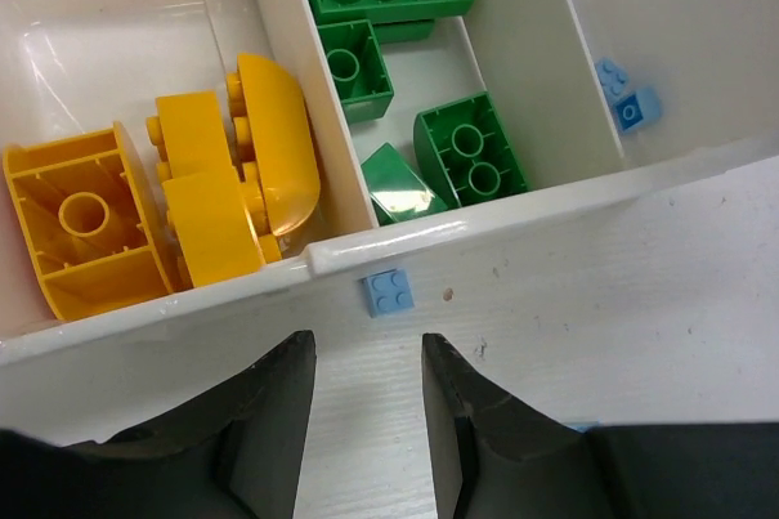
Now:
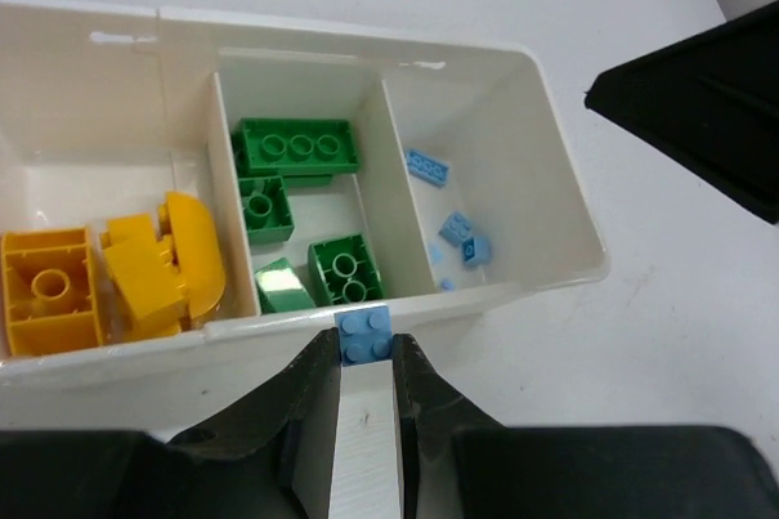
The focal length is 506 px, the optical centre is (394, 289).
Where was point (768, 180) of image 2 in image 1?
moved
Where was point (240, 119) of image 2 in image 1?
out of view
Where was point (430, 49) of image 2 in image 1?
out of view
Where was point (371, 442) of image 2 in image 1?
hidden
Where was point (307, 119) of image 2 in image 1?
out of view
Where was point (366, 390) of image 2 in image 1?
[484, 313]
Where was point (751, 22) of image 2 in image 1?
moved
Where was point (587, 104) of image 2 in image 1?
moved
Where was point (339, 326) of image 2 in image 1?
moved
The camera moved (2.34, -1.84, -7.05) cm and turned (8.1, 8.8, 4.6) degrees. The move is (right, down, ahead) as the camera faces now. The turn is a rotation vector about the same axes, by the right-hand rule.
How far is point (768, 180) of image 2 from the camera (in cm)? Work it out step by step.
In image 1: it moved, so can't triangulate
Estimated depth ~ 14.3 cm
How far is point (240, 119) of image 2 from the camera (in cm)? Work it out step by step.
In image 1: out of view, so can't triangulate
Estimated depth ~ 26.5 cm
